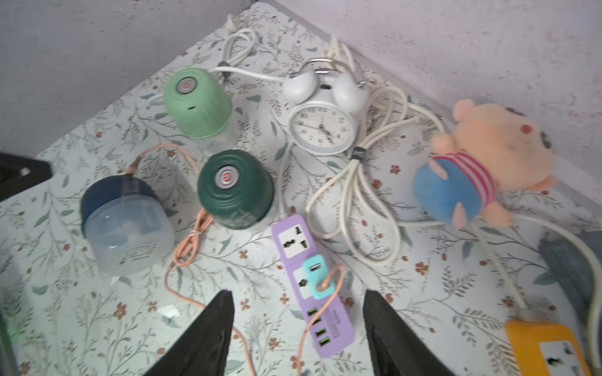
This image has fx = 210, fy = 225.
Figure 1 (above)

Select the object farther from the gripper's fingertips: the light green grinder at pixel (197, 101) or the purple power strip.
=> The light green grinder.
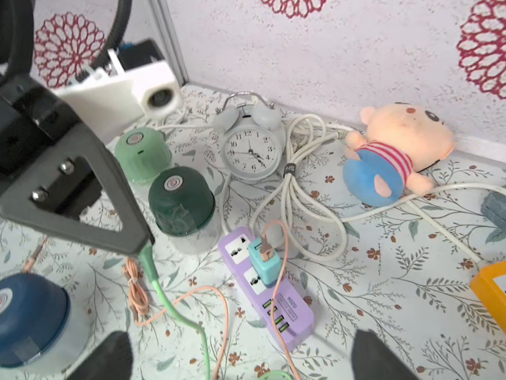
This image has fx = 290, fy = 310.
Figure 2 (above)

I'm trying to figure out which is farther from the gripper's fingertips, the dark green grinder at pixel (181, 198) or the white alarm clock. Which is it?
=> The white alarm clock.
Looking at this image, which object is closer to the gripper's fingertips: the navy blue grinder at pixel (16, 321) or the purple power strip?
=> The purple power strip.
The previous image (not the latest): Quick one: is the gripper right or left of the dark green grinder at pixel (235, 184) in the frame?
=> Right.
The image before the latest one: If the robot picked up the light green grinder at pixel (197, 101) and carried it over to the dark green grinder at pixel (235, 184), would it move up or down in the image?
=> Down.
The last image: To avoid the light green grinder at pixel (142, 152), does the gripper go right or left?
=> Right.
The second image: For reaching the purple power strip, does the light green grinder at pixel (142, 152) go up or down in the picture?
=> Down.
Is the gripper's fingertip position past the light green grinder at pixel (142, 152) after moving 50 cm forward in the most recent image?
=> Yes.
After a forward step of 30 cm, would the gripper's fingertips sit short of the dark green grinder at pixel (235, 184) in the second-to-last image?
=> No.
